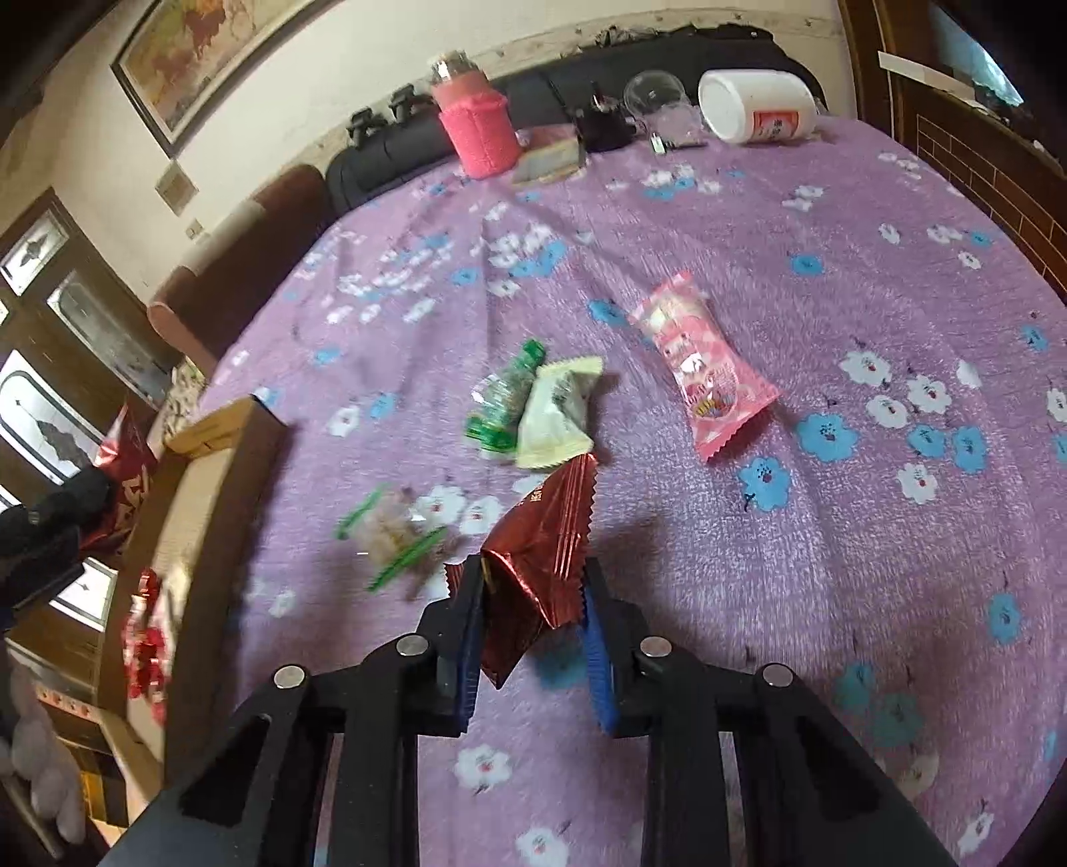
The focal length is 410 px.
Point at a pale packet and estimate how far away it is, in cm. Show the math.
Location: (557, 414)
Opposite edges: (525, 407), (588, 416)
Size in pixels = √((588 - 525)² + (416 - 407)²) = 64 px
Actual size ≈ 2.8 cm
Distance from the camera = focal length × actual size / size in pixels = 410 × 2.8 / 64 = 17.9 cm
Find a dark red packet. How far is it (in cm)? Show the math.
Location: (541, 534)
Opposite edges: (482, 565), (581, 575)
Size in pixels = √((581 - 482)² + (575 - 565)²) = 100 px
Actual size ≈ 2.8 cm
Distance from the camera = focal length × actual size / size in pixels = 410 × 2.8 / 100 = 11.5 cm
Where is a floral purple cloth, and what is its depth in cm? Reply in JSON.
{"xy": [834, 234], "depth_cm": 18.1}
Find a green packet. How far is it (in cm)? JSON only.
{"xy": [507, 401], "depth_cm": 18.4}
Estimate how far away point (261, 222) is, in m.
1.122
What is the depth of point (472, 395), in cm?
21.1
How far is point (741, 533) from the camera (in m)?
0.128
